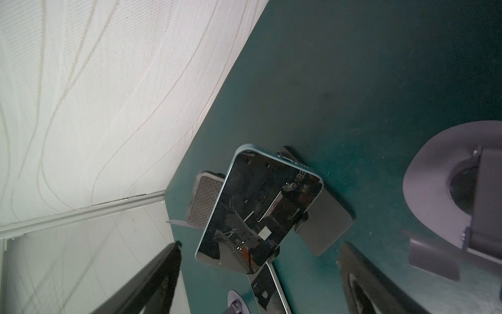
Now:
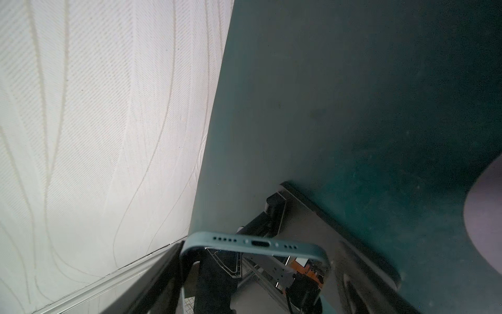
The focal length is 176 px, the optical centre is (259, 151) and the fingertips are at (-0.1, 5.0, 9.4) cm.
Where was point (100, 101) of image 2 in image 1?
[138, 33]
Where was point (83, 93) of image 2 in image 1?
[127, 20]
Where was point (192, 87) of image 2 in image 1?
[218, 46]
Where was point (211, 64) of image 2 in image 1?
[240, 31]
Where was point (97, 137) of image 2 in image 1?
[122, 66]
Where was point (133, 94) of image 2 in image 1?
[167, 36]
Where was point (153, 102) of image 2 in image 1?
[181, 49]
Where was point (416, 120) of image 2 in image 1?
[393, 113]
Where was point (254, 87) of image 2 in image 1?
[278, 63]
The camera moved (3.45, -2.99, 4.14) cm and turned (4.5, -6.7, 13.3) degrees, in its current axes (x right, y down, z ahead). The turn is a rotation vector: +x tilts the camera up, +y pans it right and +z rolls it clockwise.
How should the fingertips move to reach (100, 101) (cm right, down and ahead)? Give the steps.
Match in image 1: (138, 33)
Lens distortion: small
Without the rotation = (138, 33) rotated by (-4.5, 6.7, -13.3) degrees = (151, 84)
Parallax in x = 151 - 100 = 51 px
Pixels from centre = 151 - 259 = -108 px
Depth = (focal length * move right - pixels from centre * move ahead) / parallax = (176 * 3.45 - (-108) * 4.14) / 51 = (607.2 - (-447.12)) / 51 = 1054.32 / 51 = 20.7 cm
Right of the camera ~ -18.9 cm
Down from the camera ~ -5.4 cm
Offset = (right, down, depth) - fingertips = (-18.9, -5.4, 20.7) - (-0.1, 5.0, 9.4) = (-18.8, -10.4, 11.3) cm
Between the fingers? no
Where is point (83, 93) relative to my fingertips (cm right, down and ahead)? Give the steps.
Match in image 1: (127, 20)
Lens distortion: small
Without the rotation = (127, 20) rotated by (-4.5, 6.7, -13.3) degrees = (140, 76)
Parallax in x = 140 - 83 = 57 px
Pixels from centre = 140 - 259 = -119 px
Depth = (focal length * move right - pixels from centre * move ahead) / parallax = (176 * 3.45 - (-119) * 4.14) / 57 = (607.2 - (-492.66)) / 57 = 1099.86 / 57 = 19.3 cm
Right of the camera ~ -19.4 cm
Down from the camera ~ -6.0 cm
Offset = (right, down, depth) - fingertips = (-19.4, -6.0, 19.3) - (-0.1, 5.0, 9.4) = (-19.3, -11.0, 9.9) cm
Between the fingers? no
